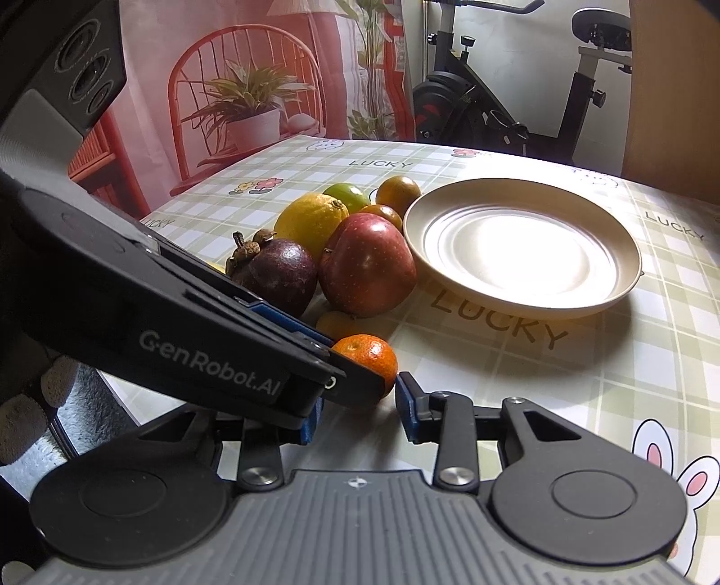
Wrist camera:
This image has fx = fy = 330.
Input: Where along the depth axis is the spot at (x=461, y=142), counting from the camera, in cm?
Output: 115.5 cm
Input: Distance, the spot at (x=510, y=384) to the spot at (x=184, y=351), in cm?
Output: 16.3 cm
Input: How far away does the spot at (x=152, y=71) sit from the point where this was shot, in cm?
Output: 50.3 cm
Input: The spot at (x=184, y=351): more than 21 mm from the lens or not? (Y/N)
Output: Y
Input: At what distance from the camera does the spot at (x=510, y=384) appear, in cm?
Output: 16.3 cm
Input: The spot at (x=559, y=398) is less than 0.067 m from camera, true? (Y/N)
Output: N
